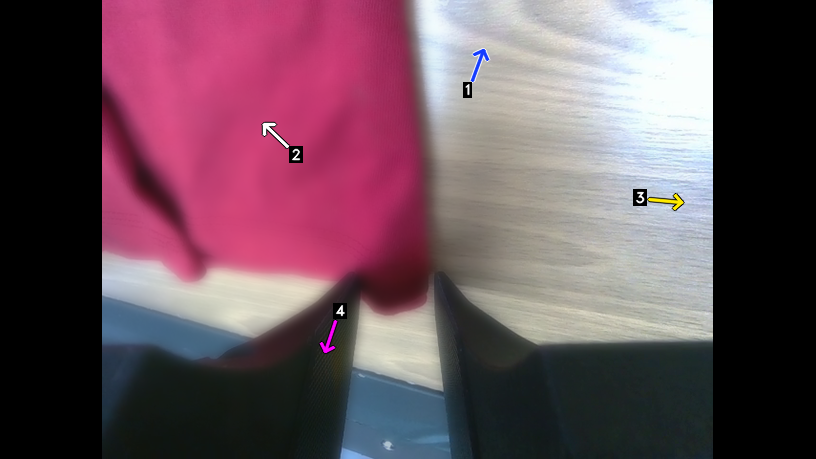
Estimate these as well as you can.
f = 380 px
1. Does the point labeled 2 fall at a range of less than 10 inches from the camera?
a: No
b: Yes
b
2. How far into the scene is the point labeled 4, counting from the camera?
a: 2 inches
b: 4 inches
b
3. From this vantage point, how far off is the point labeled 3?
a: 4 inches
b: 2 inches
a
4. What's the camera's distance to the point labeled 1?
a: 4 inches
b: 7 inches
a
